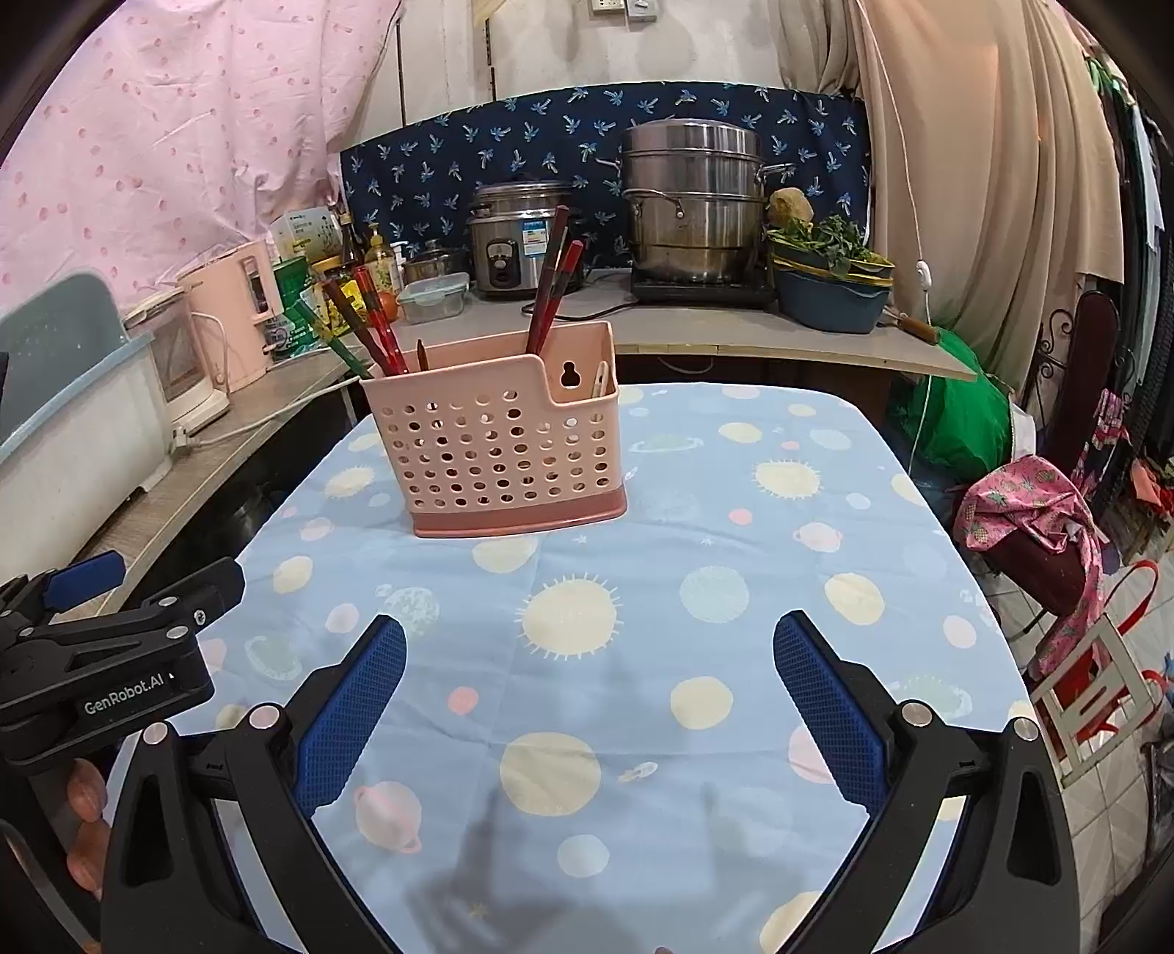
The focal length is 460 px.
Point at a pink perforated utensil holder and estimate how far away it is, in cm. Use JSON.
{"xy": [500, 441], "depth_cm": 31.9}
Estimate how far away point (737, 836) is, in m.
0.165
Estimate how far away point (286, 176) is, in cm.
74.2
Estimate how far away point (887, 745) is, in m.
0.054
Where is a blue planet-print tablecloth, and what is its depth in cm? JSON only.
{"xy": [661, 588], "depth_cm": 30.1}
